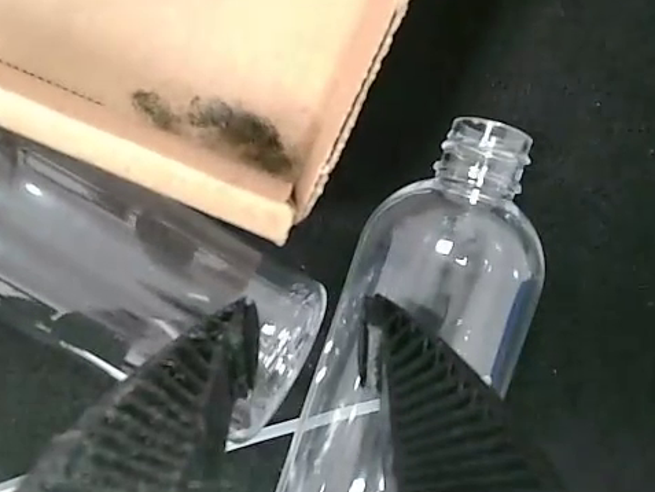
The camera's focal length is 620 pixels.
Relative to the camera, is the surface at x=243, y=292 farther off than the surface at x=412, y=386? Yes
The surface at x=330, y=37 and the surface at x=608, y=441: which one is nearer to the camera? The surface at x=330, y=37
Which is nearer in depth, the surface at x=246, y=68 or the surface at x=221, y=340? The surface at x=221, y=340
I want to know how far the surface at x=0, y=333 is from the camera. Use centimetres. About 15.9cm
